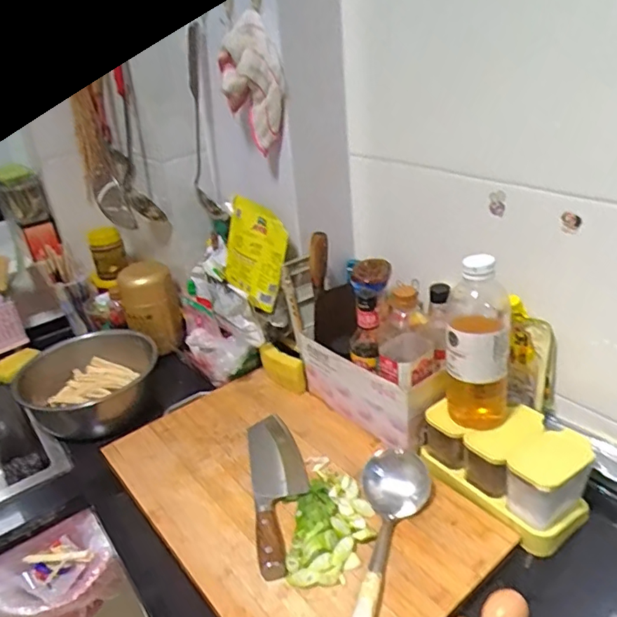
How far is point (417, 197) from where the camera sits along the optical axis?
39.16 inches

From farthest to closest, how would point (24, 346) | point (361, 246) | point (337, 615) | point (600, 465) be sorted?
point (24, 346)
point (361, 246)
point (600, 465)
point (337, 615)

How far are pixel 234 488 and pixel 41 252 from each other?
25.64 inches

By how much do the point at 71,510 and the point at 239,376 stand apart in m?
0.34

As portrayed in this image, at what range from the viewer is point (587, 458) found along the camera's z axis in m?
0.66

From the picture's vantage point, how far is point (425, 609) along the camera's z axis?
23.63 inches

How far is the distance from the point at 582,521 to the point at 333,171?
638mm

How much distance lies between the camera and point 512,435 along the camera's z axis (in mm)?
725

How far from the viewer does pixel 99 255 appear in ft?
3.77

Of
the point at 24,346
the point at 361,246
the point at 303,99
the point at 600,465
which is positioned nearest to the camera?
the point at 600,465

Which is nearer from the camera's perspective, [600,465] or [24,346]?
[600,465]

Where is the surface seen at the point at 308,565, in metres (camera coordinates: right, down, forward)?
(0.000, 0.311, 0.656)

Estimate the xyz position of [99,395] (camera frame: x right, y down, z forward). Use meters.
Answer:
(-0.351, 0.145, 0.909)

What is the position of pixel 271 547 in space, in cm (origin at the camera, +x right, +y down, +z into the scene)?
(-4.5, 29.2, 66.0)

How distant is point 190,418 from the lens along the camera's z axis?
90.8cm

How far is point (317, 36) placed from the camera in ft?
2.86

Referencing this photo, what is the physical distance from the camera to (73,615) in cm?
76.8

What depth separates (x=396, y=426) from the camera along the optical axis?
2.675ft

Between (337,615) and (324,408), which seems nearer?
(337,615)

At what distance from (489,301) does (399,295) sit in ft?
0.39

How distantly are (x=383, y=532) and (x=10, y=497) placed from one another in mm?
567

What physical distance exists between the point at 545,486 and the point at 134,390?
63.7cm

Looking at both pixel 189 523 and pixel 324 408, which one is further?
pixel 324 408
